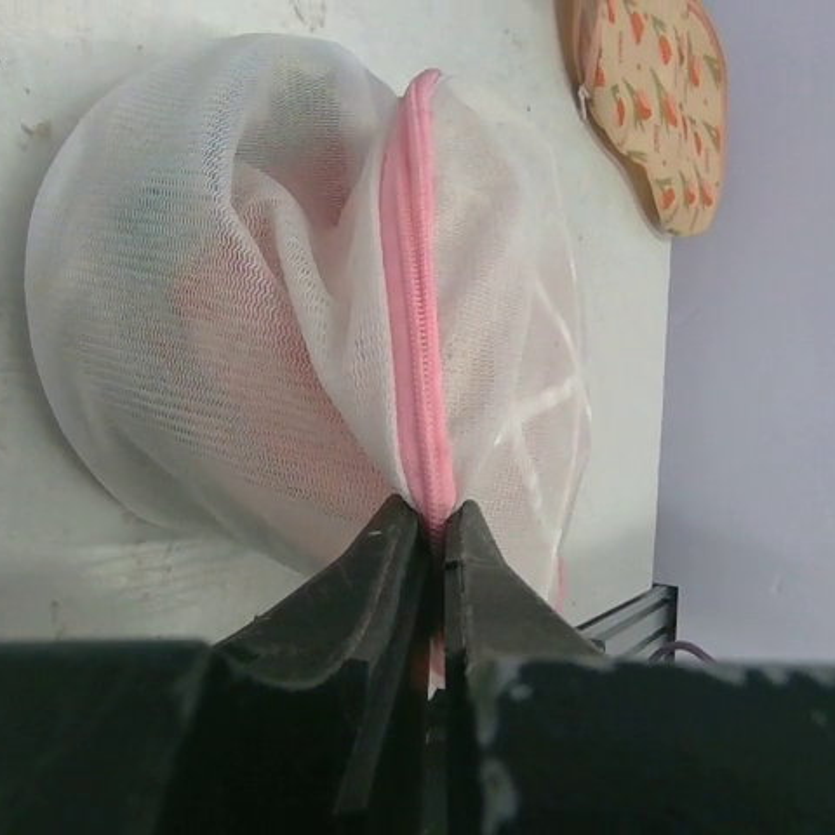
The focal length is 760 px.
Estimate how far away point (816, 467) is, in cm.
69.6
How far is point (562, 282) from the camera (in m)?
0.20
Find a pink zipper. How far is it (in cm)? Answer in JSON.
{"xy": [407, 178], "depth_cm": 14.5}
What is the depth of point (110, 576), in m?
0.23
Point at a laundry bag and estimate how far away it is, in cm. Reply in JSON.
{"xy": [305, 287], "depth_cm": 15.1}
